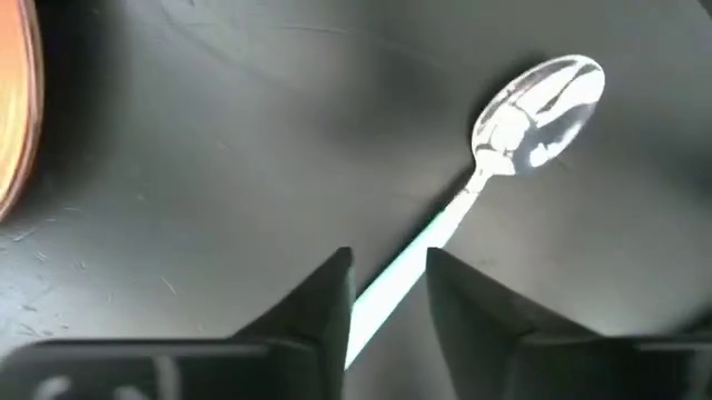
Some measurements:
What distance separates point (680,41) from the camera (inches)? It's roughly 6.3 in from the lens.
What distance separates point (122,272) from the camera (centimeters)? 20.6 cm or so.
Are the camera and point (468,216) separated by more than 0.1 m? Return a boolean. true
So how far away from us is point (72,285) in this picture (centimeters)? 20.9 cm from the camera.
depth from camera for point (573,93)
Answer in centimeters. Estimated at 16.4 cm.
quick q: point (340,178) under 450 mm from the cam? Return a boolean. true
